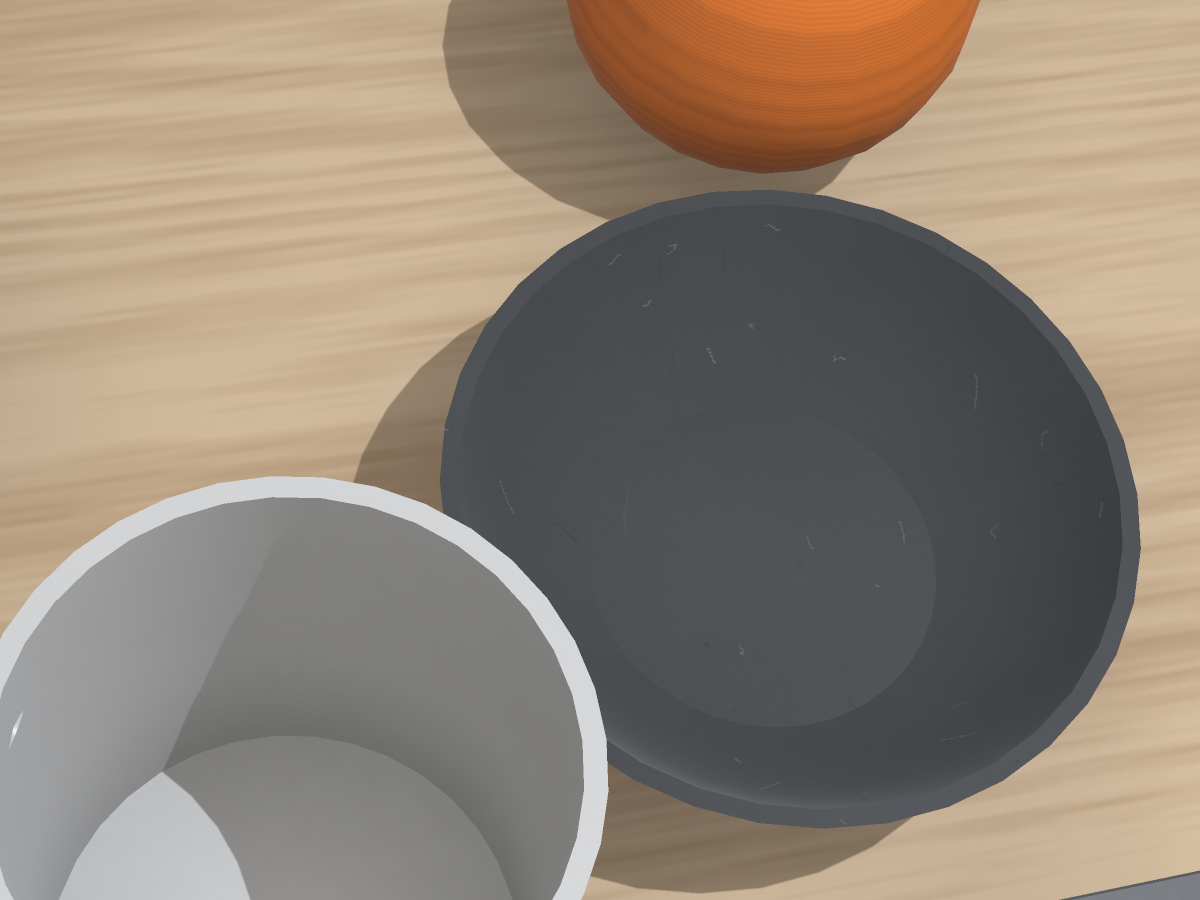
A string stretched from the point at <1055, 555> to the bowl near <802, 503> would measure 2 inches.
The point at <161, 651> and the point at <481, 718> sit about 2 inches from each other.
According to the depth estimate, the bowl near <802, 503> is 16 inches from the camera.
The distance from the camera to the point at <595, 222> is 17 inches.
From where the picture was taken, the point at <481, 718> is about 14 inches away.
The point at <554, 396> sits 16 inches from the camera.
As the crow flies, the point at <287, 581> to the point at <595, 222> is 5 inches.
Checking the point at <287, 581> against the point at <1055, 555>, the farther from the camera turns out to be the point at <1055, 555>.
